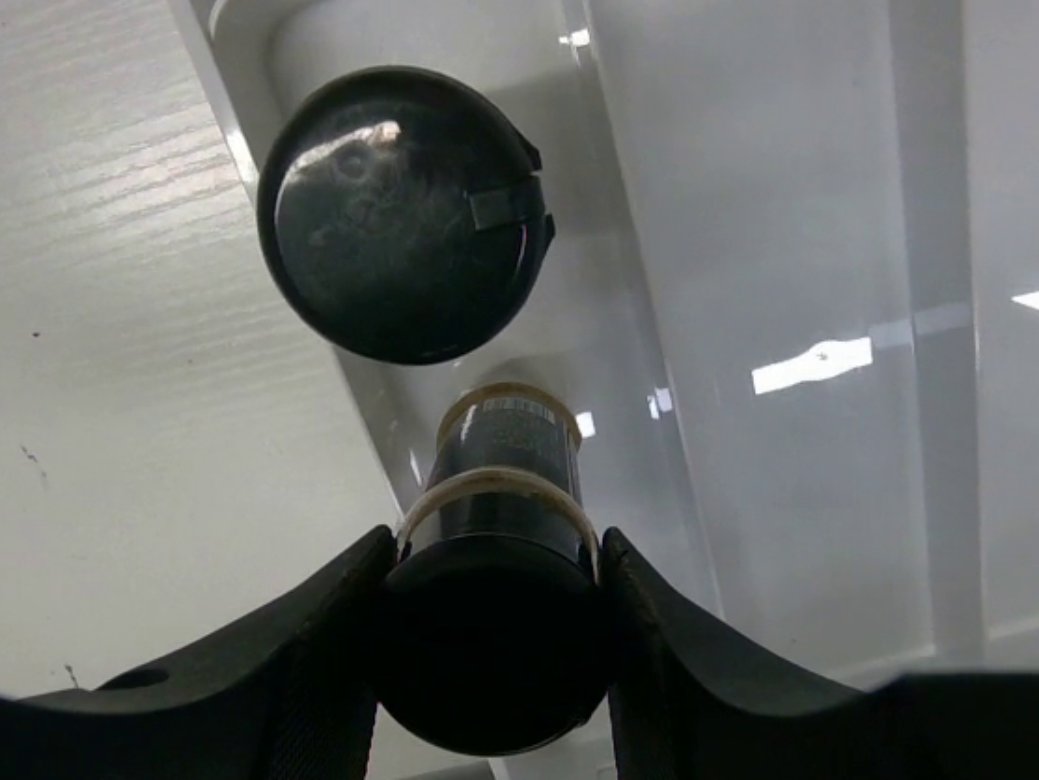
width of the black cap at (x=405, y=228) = 39mm
